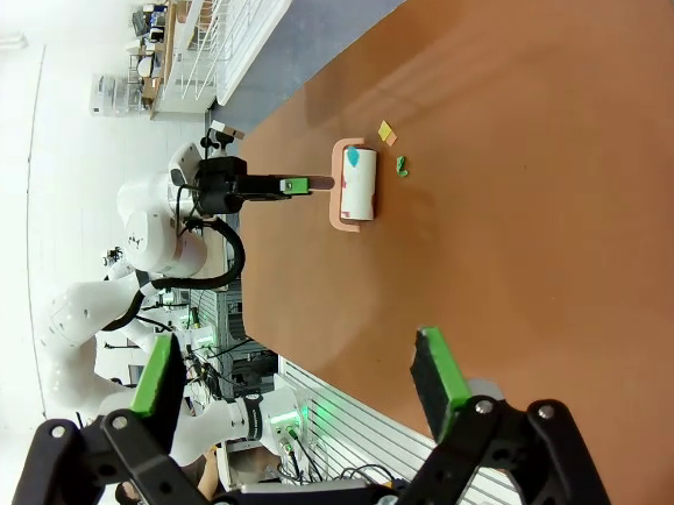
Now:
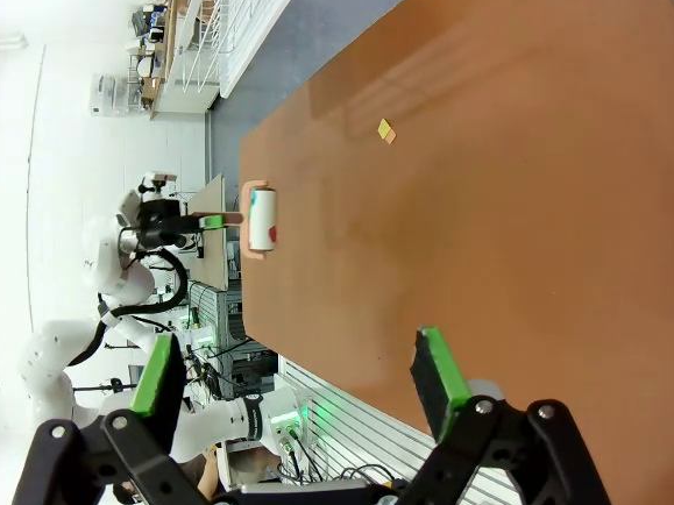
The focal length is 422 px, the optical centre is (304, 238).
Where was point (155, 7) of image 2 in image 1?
[155, 7]
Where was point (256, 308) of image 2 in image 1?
[257, 308]
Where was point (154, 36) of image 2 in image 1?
[154, 36]
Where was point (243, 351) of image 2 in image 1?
[243, 351]
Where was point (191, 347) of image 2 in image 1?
[191, 347]
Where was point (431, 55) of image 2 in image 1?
[431, 57]
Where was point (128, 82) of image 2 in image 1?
[128, 81]
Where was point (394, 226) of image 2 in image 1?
[394, 227]
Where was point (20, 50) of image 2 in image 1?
[20, 50]
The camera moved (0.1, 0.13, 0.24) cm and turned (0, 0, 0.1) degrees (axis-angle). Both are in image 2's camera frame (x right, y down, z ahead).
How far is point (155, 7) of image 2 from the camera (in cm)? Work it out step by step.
In image 1: (155, 7)
Lens distortion: too large to triangulate
Depth ~ 344.4 cm
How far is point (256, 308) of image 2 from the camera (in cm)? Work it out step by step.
In image 1: (257, 308)
Lens distortion: small
Corrected for the turn = (257, 308) rotated by (0, 0, -0.1) degrees = (257, 308)
Parallax in x = 257 - 256 = 1 px, too small to triangulate
Depth ~ 114.7 cm
